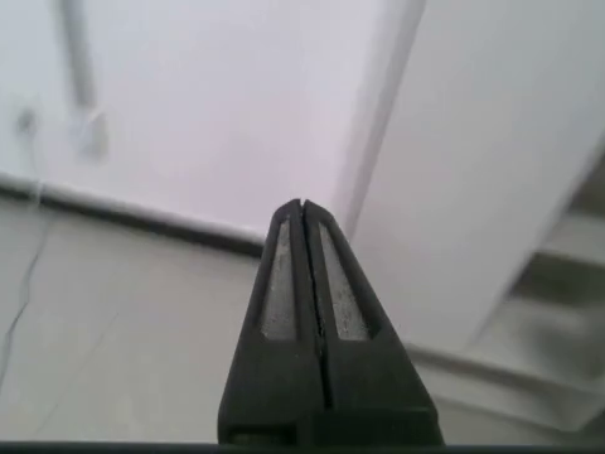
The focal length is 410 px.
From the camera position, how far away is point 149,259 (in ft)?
2.587

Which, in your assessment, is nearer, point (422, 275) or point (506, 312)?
point (422, 275)

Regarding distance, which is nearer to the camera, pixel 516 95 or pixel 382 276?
pixel 516 95

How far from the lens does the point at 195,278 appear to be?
77.6cm

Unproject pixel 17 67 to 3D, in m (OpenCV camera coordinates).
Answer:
(-0.493, -0.276, 0.664)

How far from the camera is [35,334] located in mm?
649

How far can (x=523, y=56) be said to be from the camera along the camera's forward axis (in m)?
0.378

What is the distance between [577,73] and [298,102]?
0.374 meters

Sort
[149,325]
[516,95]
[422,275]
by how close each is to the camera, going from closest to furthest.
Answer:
[516,95] < [422,275] < [149,325]

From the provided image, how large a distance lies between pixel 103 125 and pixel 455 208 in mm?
598

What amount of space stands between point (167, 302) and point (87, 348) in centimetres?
15.1

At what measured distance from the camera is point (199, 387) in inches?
24.95

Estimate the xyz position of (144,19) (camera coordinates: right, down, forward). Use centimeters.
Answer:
(-24.2, -31.7, 60.8)

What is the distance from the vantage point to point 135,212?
0.798 meters

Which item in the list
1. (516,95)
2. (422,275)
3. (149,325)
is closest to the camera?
(516,95)

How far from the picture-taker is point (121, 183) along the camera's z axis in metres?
0.771

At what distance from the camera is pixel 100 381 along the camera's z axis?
2.013 ft

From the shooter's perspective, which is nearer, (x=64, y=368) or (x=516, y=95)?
(x=516, y=95)

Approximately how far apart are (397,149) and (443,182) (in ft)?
0.214

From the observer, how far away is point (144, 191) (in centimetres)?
77.5

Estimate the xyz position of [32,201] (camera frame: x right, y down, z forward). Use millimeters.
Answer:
(-566, -54, 807)

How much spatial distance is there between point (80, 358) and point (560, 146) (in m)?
0.715

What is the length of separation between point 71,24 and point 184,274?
1.520ft
